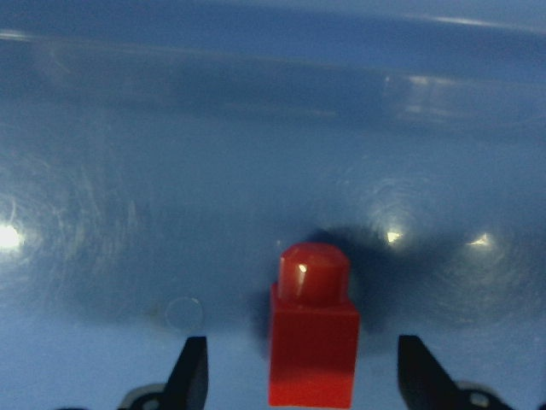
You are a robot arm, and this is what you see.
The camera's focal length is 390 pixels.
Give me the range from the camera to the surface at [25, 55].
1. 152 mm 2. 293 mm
1

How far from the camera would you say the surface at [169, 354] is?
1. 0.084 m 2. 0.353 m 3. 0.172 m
3

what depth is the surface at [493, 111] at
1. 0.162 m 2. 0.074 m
1

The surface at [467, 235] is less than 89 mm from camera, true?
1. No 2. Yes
1

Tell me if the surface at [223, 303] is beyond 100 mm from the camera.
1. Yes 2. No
1

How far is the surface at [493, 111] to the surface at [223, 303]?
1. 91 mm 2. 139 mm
2

